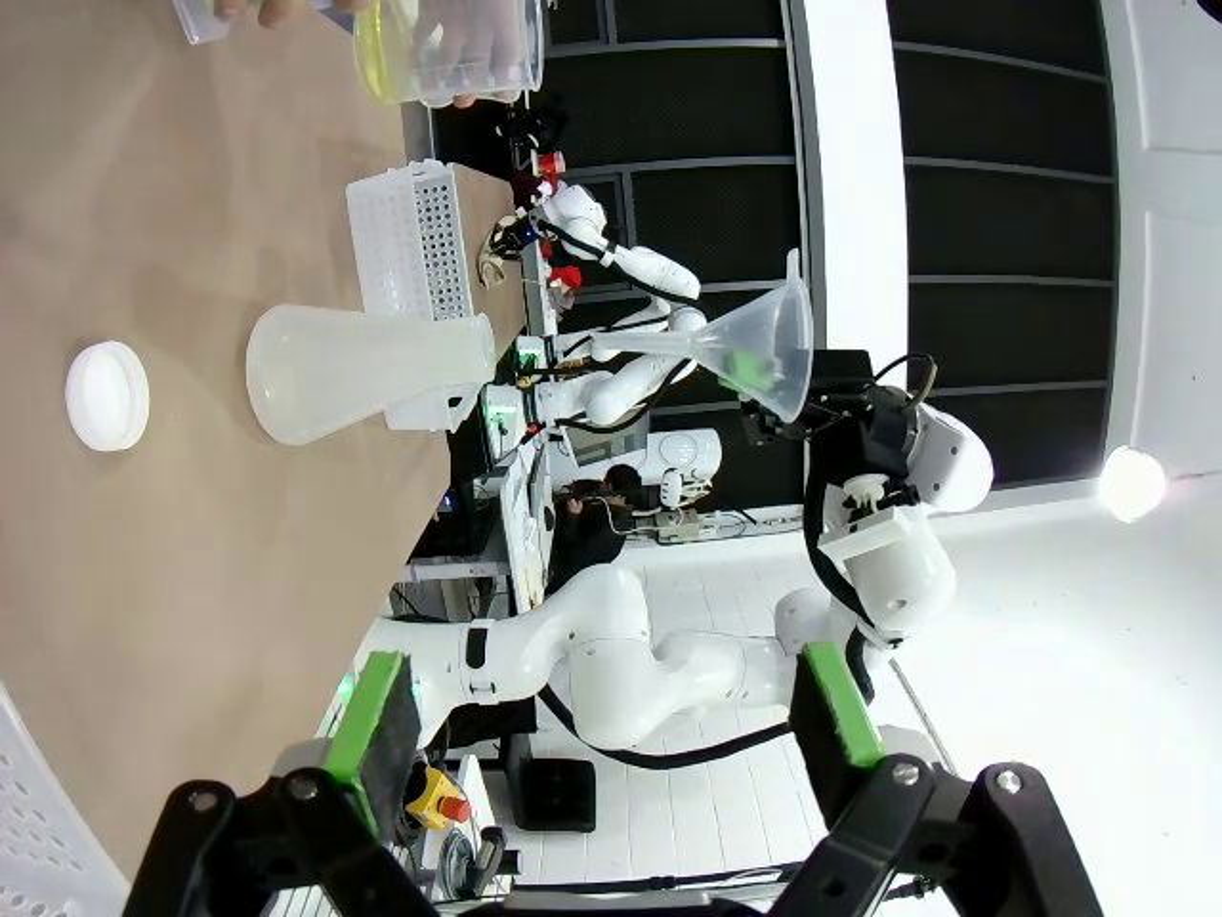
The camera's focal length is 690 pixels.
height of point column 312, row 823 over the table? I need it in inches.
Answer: Its height is 7.7 inches.
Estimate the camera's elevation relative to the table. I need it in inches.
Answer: It's 9.6 inches up.
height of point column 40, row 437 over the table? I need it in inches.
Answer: It's 0.0 inches up.
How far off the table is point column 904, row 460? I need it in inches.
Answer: It's 18.6 inches up.
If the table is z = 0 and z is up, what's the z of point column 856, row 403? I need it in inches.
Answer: It's 17.1 inches up.
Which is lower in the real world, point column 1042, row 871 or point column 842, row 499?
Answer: Point column 1042, row 871 is lower.
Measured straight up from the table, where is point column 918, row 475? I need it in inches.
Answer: It's 19.1 inches up.
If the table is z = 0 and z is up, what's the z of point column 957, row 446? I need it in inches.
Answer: Its height is 20.3 inches.
